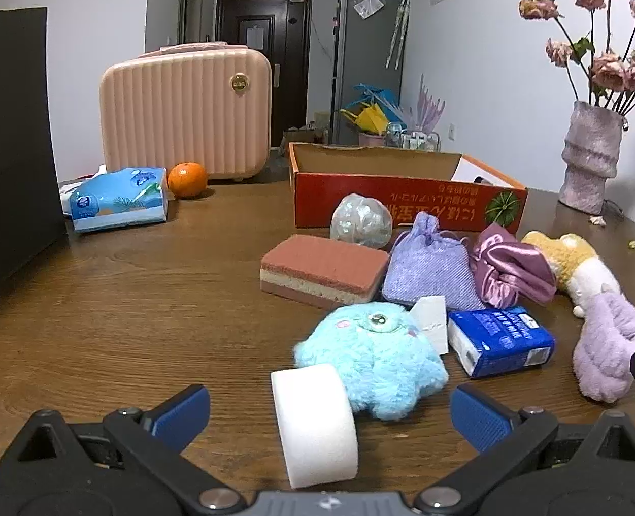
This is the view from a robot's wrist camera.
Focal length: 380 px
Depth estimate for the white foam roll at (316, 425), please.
around 14.4 centimetres
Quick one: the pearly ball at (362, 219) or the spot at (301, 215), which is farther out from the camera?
the spot at (301, 215)
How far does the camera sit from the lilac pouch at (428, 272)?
around 30.6 centimetres
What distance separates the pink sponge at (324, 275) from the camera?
around 30.1 centimetres
